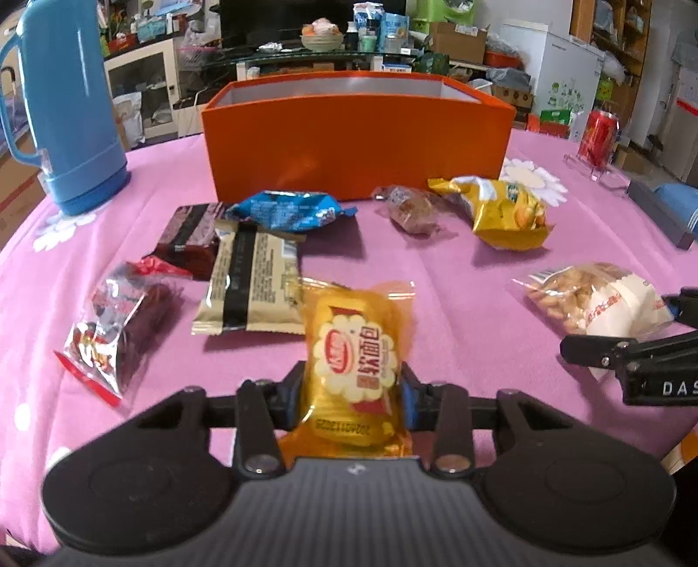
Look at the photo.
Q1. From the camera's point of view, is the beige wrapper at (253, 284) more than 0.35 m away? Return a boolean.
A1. false

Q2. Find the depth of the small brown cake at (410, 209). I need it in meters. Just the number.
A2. 0.251

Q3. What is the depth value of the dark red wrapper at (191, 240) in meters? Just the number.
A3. 0.214

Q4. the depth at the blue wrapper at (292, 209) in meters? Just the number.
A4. 0.223

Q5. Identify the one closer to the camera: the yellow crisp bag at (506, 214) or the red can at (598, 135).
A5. yellow crisp bag

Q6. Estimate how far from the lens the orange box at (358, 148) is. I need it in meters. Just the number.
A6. 0.259

